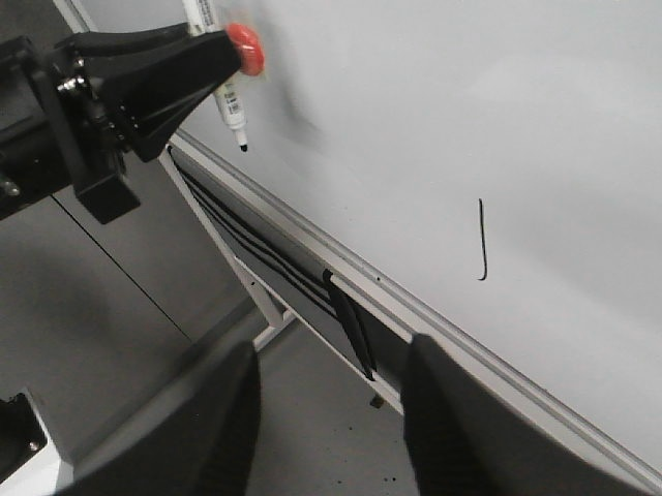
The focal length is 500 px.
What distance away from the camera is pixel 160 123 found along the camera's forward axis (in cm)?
25.3

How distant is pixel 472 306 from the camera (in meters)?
0.335

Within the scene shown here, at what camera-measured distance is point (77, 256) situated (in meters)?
1.026

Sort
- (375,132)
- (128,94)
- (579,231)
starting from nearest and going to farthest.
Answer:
1. (579,231)
2. (128,94)
3. (375,132)

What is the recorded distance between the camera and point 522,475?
63mm

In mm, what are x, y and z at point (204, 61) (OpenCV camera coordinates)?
(-65, -87, 252)

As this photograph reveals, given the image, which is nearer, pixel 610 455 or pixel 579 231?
pixel 579 231

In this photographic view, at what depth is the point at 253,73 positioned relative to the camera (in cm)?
26.8

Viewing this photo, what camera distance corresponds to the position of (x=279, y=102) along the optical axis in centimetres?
35.6

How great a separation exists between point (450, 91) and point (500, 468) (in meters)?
0.179

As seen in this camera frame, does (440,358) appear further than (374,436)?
No

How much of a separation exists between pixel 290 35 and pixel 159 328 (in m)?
1.141

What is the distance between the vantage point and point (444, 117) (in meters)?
0.229

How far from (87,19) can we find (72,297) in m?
0.624

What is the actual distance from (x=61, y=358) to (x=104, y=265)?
0.846 ft

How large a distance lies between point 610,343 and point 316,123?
0.693ft

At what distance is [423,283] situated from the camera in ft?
1.228

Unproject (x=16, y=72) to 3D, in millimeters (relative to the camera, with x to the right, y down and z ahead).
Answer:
(-144, -74, 231)

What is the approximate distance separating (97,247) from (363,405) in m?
0.725

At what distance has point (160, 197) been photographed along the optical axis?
107.2 centimetres

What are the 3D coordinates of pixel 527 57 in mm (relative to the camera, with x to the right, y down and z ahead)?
(66, -62, 176)

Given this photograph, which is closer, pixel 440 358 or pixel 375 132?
pixel 440 358

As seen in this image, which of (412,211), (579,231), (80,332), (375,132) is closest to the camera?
(579,231)
